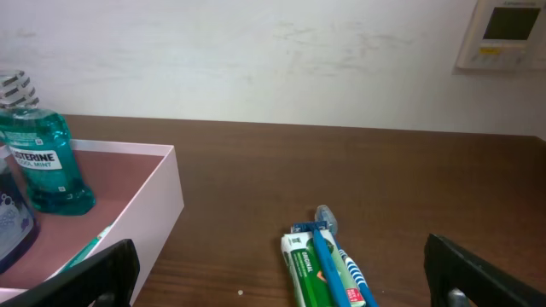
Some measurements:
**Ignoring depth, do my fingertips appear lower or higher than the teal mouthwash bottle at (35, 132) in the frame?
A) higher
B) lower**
B

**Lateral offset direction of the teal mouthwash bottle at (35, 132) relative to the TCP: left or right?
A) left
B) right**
A

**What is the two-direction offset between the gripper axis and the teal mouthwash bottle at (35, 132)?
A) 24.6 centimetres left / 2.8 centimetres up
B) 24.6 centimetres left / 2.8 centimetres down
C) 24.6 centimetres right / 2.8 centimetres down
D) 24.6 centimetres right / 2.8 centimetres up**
B

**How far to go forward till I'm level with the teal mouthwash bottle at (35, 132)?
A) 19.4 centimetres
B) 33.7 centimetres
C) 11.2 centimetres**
A

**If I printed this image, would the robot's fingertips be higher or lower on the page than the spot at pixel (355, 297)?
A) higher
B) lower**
A

